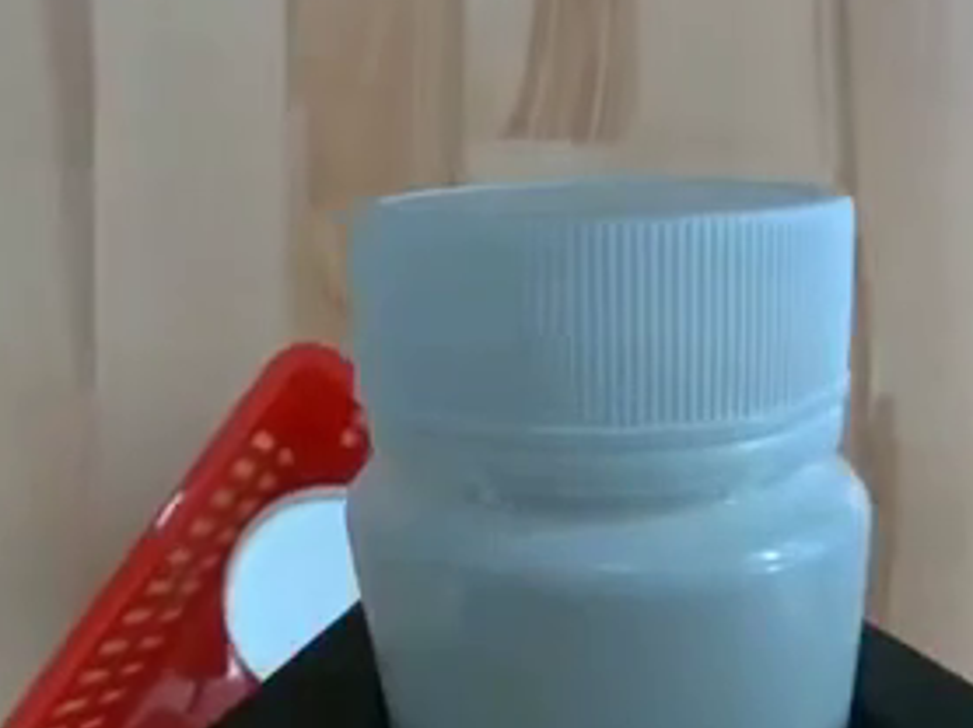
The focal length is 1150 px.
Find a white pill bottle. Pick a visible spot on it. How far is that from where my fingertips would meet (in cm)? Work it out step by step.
Where the fingertips would meet: at (617, 649), depth ≈ 10.9 cm
White pill bottle: at (610, 512), depth ≈ 7.1 cm
Forward = object depth - fingertip depth = 7.1 - 10.9 = -3.8 cm
Right of the fingertips ≈ -0.4 cm
Down from the fingertips ≈ -1.5 cm
Total distance = √(forward² + right² + down²) = √((-3.8)² + (-0.4)² + (-1.5)²) = 4.1 cm
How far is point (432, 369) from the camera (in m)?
0.07
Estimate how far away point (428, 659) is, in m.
0.08
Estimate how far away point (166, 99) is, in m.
0.27
